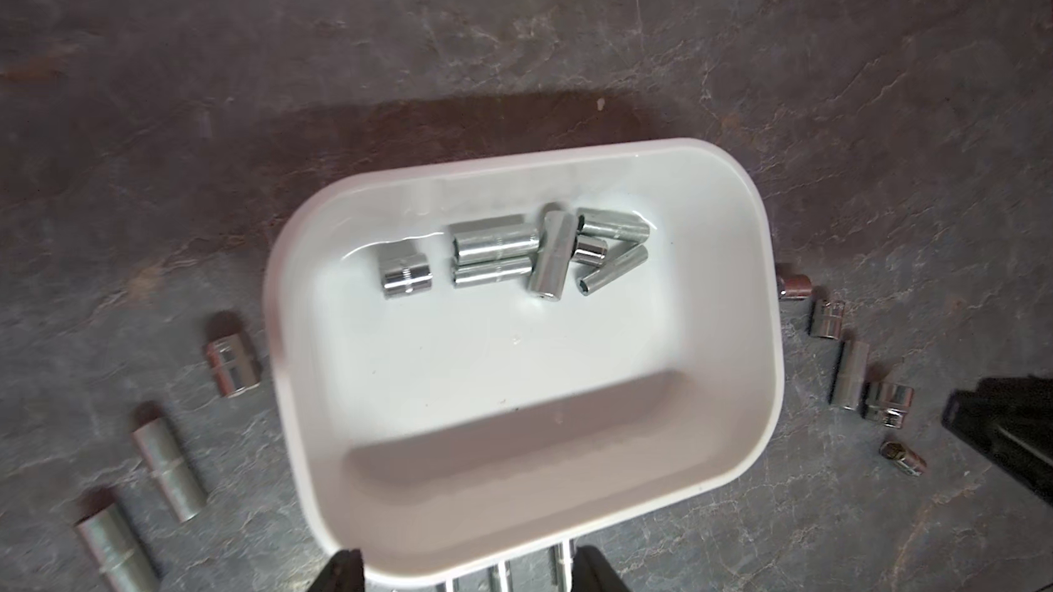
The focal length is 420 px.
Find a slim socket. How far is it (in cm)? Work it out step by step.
Location: (618, 265)
Opposite edges: (579, 289), (646, 249)
Size in the image = √((646 - 579)² + (289 - 249)²) = 78 px
Real size ≈ 5.0 cm
Distance = focal length × real size / size in the image = 420 × 5.0 / 78 = 26.9 cm
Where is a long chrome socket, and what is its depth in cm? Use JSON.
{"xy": [547, 281], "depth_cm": 24.1}
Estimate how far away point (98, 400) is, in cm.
20.5
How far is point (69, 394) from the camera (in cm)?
20.2
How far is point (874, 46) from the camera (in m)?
0.317
